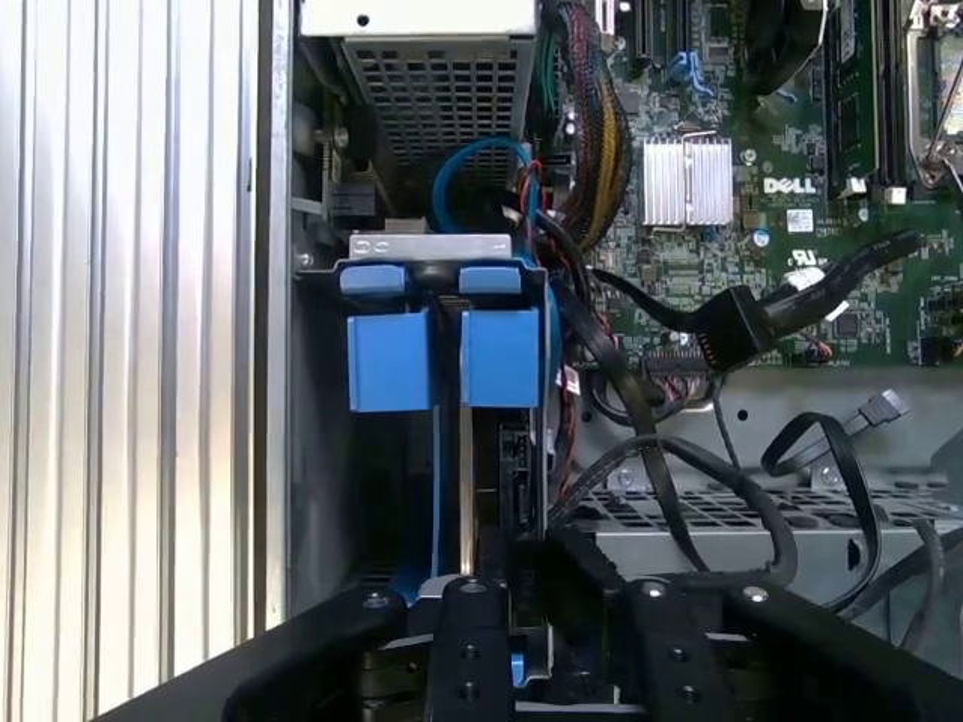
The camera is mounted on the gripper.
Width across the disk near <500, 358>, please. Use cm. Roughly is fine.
Around 2 centimetres.
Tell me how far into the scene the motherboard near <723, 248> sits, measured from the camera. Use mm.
Around 295 millimetres.
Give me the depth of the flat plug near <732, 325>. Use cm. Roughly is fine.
Around 11 centimetres.
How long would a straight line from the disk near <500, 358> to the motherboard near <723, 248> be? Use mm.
Around 187 millimetres.
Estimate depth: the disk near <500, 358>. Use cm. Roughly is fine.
Around 16 centimetres.
